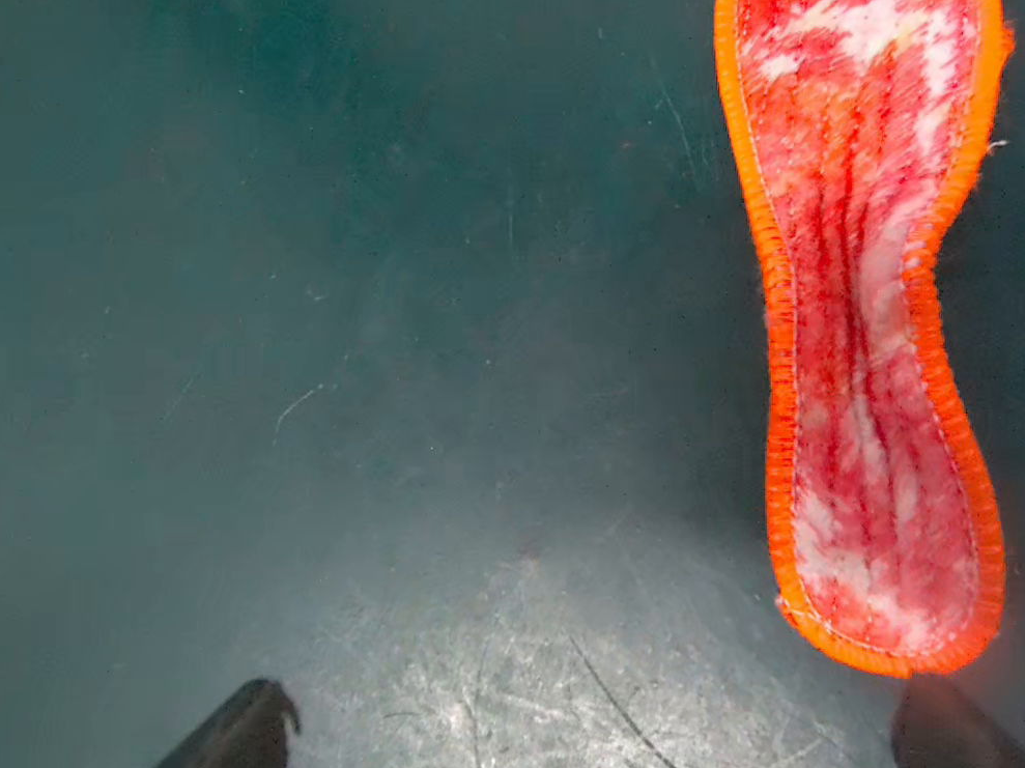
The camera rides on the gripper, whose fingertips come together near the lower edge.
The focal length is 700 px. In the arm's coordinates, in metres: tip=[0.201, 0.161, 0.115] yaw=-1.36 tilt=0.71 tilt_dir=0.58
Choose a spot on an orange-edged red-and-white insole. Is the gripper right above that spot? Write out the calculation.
Orange-edged red-and-white insole: pixel (862, 43)
Where the gripper would land: (703, 597)
Gap right in the picture ≈ 0.049 m
Gap up in the picture ≈ 0.144 m
Picture right, in the arm's axes = (cos(yaw), sin(yaw)) = (cos(-1.36), sin(-1.36)) = (0.209, -0.978)
Picture up, in the arm's axes = (-sin(yaw), cos(yaw)) = (0.978, 0.209)
Move = gap right × picture right + gap up × picture up = 0.049 × (0.209, -0.978) + 0.144 × (0.978, 0.209) = (0.151, -0.018) m
Goal = tip + move = (0.201, 0.161) + (0.151, -0.018) = (0.352, 0.143) m
Distance to move = √(0.151² + (-0.018)²) = 0.152 m
Lined up (within 0.02 m)? 0.152 ≥ 0.02, so no
